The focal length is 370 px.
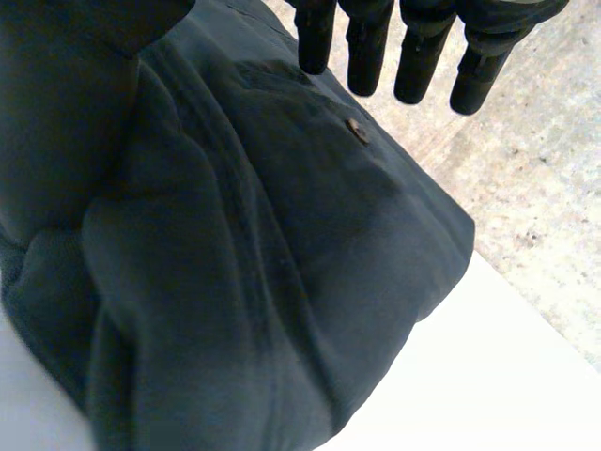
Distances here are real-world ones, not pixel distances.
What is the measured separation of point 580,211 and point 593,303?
0.132 meters

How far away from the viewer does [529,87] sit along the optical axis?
565mm

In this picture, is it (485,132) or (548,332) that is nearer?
(548,332)

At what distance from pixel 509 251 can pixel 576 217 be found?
0.101 m

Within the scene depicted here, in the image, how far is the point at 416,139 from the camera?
2.159ft

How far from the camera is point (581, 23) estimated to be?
1.738ft

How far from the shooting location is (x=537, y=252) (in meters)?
0.562

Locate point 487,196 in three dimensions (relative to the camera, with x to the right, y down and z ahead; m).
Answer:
(0.309, -0.042, 0.598)

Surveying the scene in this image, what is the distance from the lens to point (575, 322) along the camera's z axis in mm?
538

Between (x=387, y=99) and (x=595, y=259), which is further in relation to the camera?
(x=387, y=99)

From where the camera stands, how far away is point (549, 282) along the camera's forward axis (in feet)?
1.819

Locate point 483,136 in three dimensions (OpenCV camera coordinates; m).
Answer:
(0.304, -0.140, 0.601)

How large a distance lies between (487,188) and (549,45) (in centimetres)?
22.6

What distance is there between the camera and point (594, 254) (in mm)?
525

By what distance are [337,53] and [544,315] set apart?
1.939ft

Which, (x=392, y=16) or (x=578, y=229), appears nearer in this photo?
(x=578, y=229)

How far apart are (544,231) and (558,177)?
3.29 inches

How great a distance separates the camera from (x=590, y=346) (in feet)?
1.737

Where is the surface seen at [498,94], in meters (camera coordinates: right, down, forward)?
(0.321, -0.205, 0.587)

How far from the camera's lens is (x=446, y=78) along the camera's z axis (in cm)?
62.9

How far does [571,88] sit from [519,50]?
9.7 centimetres
